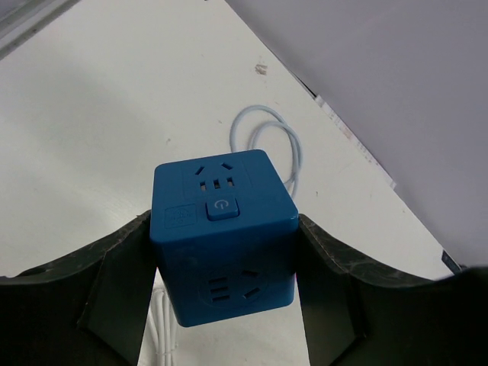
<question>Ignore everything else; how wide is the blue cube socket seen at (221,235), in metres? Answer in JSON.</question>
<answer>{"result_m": 0.057}</answer>
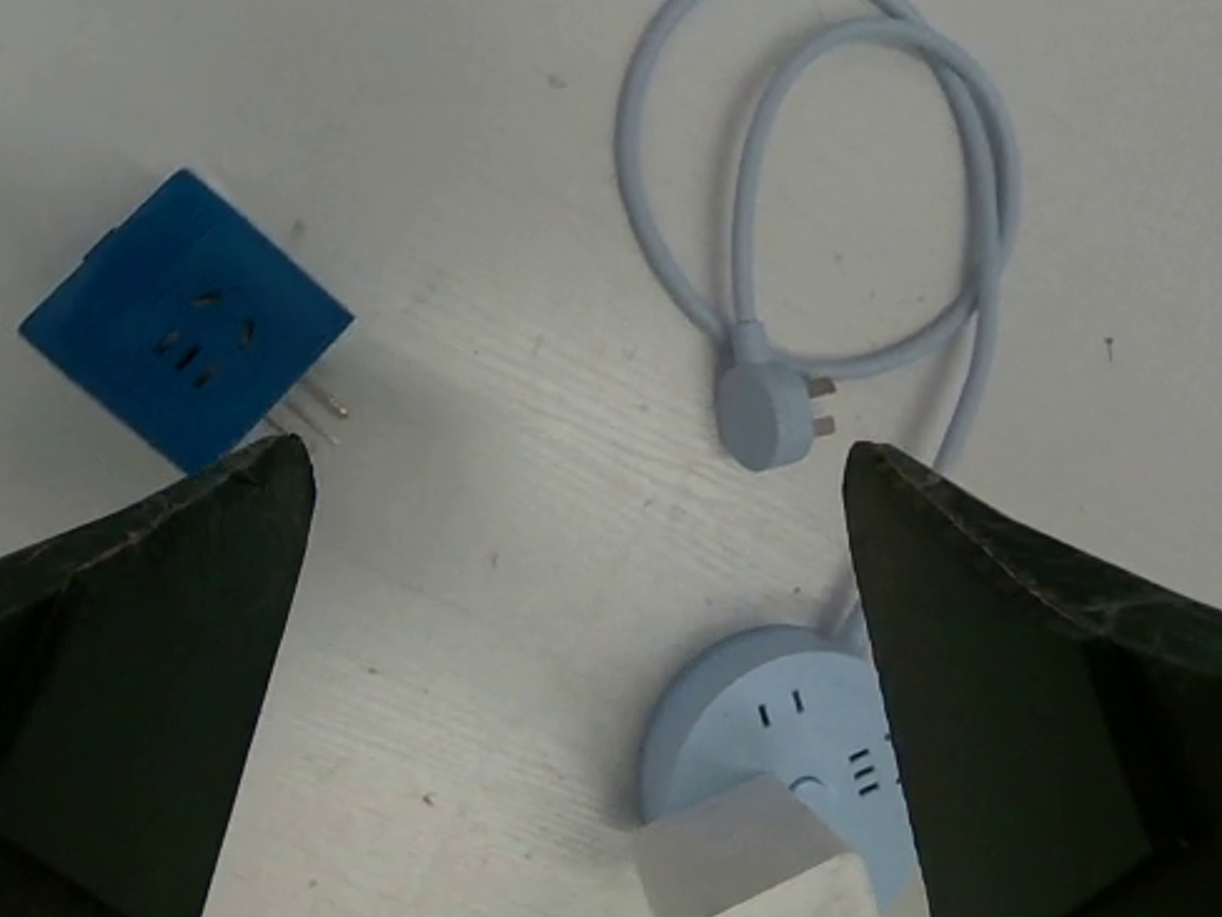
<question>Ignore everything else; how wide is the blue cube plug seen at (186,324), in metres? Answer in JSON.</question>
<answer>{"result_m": 0.059}</answer>
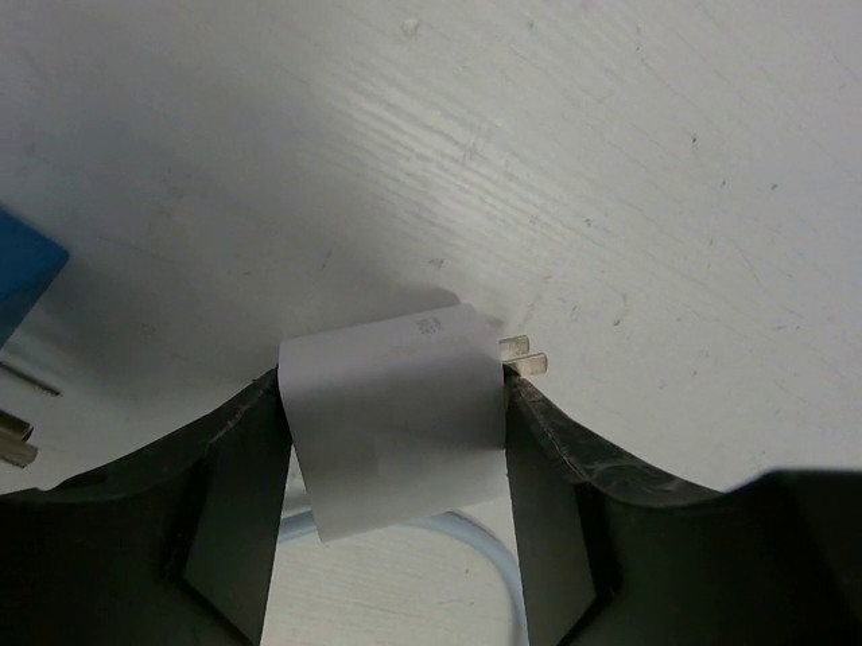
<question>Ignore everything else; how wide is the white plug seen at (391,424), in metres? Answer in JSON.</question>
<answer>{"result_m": 0.053}</answer>
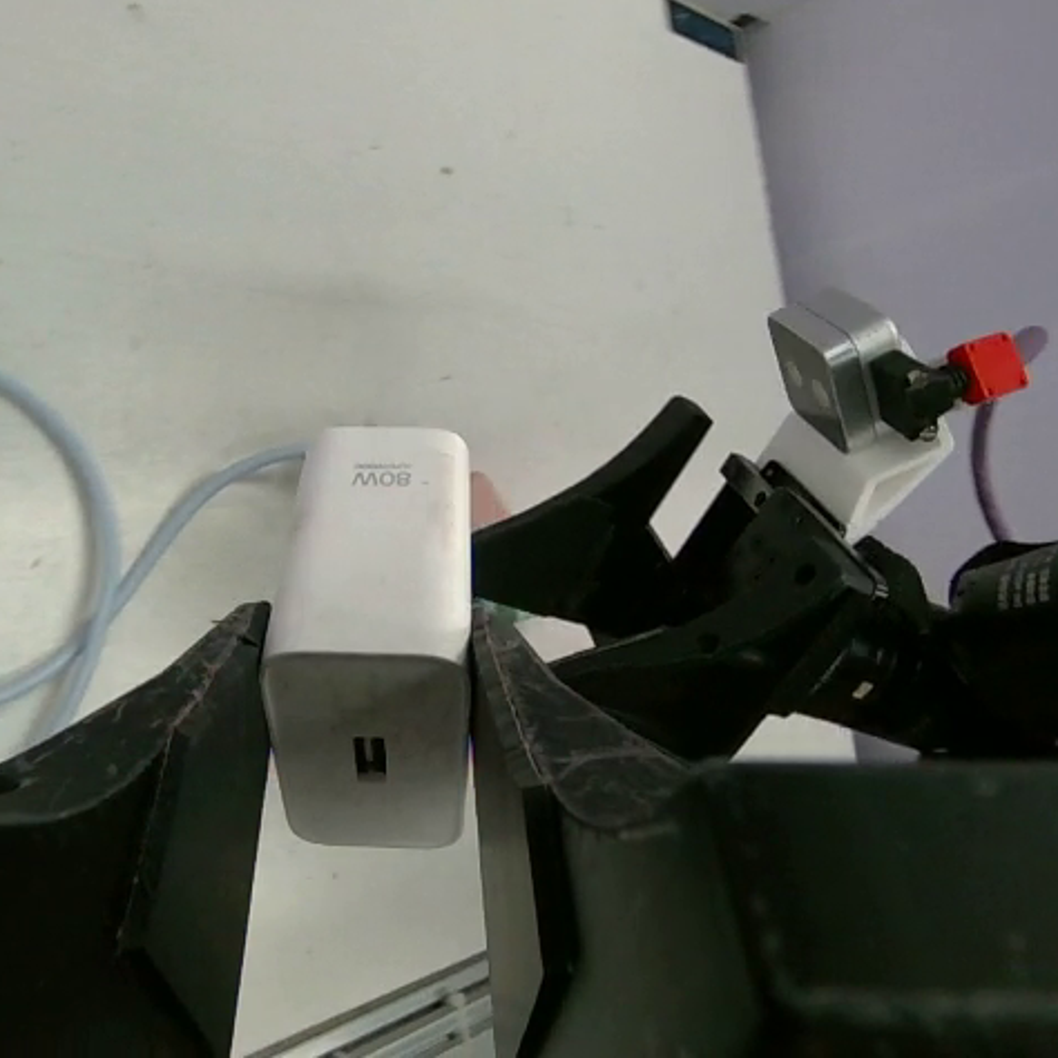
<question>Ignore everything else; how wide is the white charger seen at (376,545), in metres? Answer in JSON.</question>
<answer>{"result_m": 0.029}</answer>
